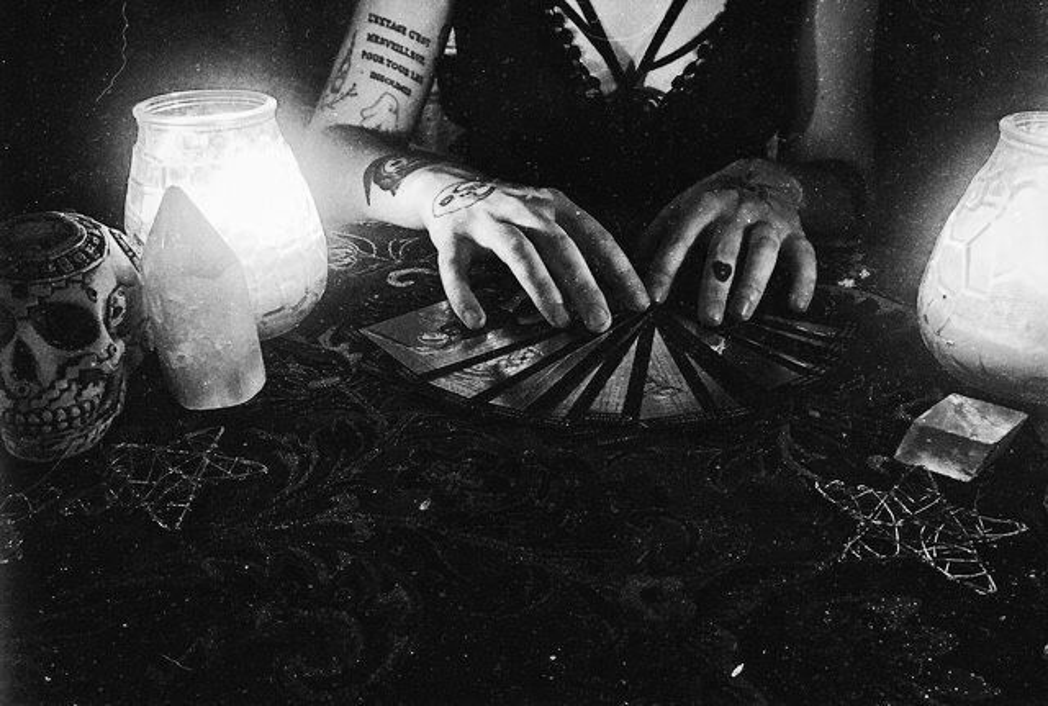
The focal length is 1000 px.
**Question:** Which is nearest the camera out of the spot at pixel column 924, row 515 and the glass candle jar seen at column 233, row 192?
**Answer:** Between the spot at pixel column 924, row 515 and the glass candle jar seen at column 233, row 192, the one closer to the camera is the spot at pixel column 924, row 515.

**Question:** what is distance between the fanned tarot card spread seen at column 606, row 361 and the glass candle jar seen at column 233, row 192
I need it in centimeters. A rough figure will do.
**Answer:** A string stretched from the fanned tarot card spread seen at column 606, row 361 to the glass candle jar seen at column 233, row 192 would measure 23 centimeters.

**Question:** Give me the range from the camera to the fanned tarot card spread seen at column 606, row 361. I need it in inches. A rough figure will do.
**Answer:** The distance from the camera to the fanned tarot card spread seen at column 606, row 361 is 23 inches.

